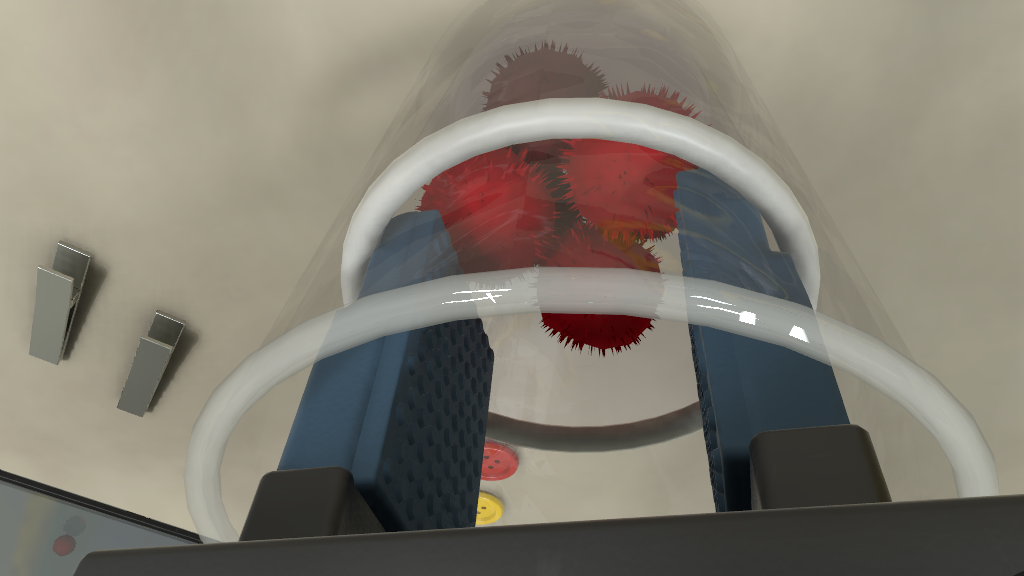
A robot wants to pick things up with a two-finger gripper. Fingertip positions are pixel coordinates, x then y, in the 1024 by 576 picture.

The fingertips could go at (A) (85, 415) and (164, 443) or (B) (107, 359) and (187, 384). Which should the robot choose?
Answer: B

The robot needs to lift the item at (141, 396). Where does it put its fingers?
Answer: [[98, 349], [198, 387]]

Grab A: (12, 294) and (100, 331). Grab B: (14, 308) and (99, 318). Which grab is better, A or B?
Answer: A

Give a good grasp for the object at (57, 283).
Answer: [[1, 286], [112, 331]]

